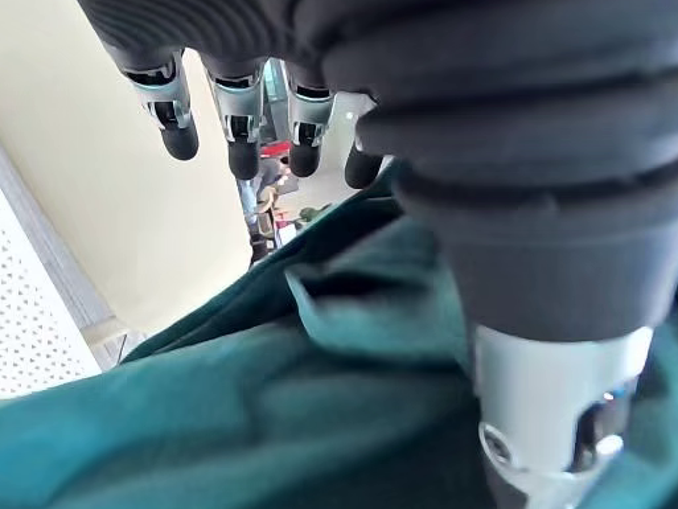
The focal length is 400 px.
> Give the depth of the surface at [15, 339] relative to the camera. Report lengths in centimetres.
35.3 cm.
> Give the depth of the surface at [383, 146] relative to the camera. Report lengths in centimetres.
6.4 cm.
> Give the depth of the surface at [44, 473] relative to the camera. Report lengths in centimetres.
11.4 cm.
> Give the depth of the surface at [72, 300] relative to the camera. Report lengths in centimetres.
36.2 cm.
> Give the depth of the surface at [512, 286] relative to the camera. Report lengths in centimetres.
6.3 cm.
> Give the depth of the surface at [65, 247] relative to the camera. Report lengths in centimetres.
34.4 cm.
